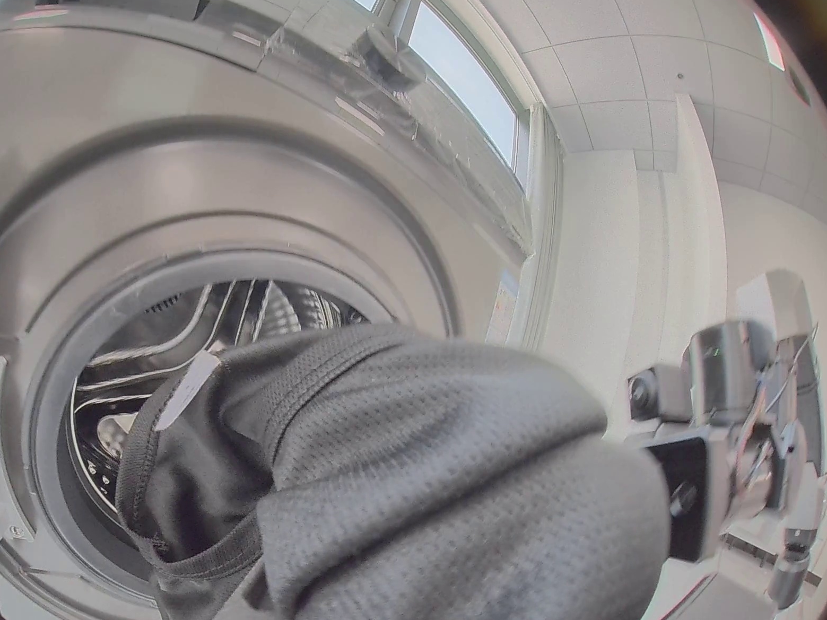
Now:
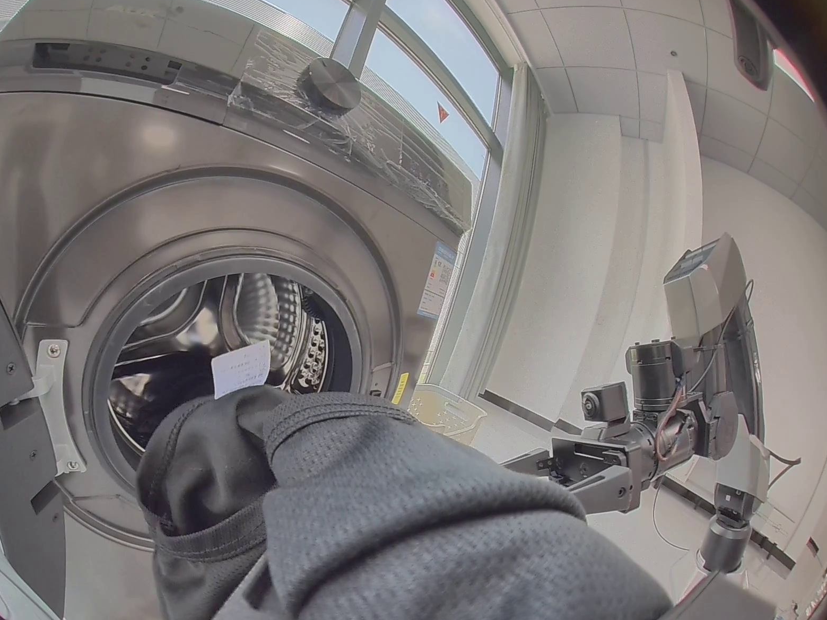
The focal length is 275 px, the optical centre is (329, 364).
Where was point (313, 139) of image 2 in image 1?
[370, 111]
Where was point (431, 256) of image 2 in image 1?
[497, 283]
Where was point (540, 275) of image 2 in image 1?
[568, 317]
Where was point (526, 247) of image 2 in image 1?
[553, 289]
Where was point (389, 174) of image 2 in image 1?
[455, 173]
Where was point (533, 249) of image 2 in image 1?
[560, 290]
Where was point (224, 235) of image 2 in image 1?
[243, 221]
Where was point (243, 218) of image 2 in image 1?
[273, 201]
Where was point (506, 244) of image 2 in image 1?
[534, 285]
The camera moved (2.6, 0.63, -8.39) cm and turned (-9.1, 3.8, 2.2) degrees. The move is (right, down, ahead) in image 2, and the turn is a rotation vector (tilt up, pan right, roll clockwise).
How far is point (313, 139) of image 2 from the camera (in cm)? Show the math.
In image 1: (370, 111)
Lens distortion: too large to triangulate
Depth by eye ≈ 20.1 cm
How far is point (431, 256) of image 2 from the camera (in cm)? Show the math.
In image 1: (497, 283)
Lens distortion: too large to triangulate
Depth by eye ≈ 35.7 cm
